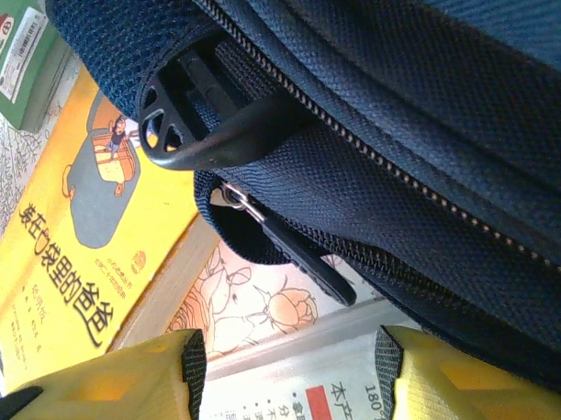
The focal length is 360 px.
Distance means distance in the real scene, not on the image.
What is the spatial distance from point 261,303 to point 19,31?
276 mm

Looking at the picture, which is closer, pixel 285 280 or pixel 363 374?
pixel 363 374

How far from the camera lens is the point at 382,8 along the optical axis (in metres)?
0.059

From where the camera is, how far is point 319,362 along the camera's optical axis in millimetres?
110

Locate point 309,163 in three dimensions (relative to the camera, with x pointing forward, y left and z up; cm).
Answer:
(6.8, -0.6, 0.9)

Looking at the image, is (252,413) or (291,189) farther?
(252,413)

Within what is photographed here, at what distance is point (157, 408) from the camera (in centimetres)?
6.3

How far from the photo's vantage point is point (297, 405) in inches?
4.31

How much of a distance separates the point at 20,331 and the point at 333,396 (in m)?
0.172

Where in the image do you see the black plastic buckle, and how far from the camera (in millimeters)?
(202,127), 77 millimeters

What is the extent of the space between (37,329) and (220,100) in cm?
16.9

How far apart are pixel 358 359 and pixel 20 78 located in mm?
281

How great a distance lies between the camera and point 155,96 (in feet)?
0.284

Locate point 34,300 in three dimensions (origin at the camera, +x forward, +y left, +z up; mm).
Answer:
(186, 127, -47)

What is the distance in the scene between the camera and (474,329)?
6.7cm

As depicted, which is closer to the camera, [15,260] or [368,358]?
[368,358]

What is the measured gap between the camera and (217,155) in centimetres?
7.2

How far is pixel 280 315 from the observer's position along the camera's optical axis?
0.404 feet
